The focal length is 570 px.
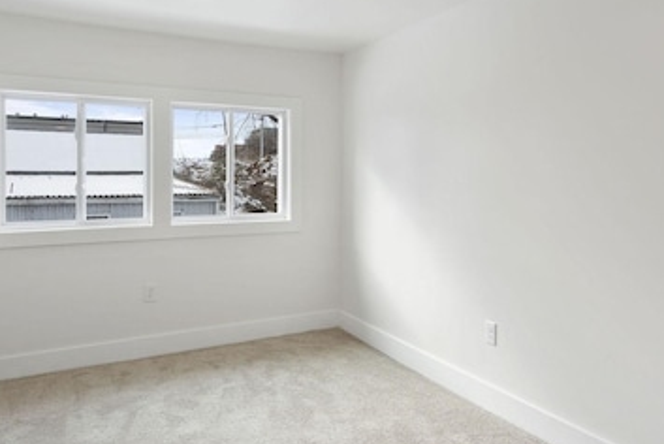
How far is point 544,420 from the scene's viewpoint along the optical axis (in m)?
2.94

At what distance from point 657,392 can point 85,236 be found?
12.1ft

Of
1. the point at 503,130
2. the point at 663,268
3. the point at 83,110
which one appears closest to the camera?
the point at 663,268

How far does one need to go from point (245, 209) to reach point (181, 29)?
1534mm

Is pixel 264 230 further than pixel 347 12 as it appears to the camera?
Yes

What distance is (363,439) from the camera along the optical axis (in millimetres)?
3050

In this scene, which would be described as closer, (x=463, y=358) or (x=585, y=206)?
(x=585, y=206)

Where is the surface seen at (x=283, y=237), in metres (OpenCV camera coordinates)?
(-0.39, 0.12, 4.86)

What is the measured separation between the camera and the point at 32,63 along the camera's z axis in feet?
13.1

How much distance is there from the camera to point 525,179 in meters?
3.00

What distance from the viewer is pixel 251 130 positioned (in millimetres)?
4861

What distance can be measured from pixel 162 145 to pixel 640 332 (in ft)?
11.3

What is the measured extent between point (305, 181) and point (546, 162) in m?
2.44

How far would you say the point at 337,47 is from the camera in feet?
15.3

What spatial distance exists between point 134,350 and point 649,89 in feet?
12.5

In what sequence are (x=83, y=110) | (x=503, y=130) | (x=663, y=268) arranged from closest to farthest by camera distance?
(x=663, y=268)
(x=503, y=130)
(x=83, y=110)

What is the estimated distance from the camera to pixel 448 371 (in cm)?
367

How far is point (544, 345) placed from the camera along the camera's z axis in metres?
2.94

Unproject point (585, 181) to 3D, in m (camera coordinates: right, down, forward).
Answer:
(1.23, -0.20, 2.62)

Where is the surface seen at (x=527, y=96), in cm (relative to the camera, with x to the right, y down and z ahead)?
(106, -68, 295)

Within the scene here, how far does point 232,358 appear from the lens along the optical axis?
4353 millimetres

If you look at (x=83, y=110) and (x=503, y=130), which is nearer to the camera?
(x=503, y=130)

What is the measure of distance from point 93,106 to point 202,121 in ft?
2.59
